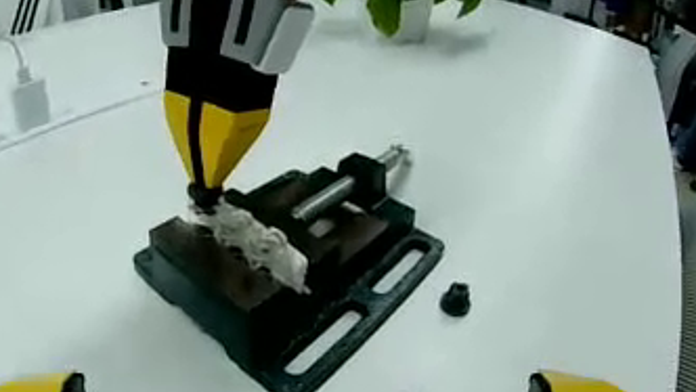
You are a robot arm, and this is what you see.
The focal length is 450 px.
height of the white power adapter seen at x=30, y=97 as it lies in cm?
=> The white power adapter seen at x=30, y=97 rises 5.5 cm from the table.
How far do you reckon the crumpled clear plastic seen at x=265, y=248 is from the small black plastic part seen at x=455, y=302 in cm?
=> distance from the crumpled clear plastic seen at x=265, y=248 to the small black plastic part seen at x=455, y=302 is roughly 11.4 cm
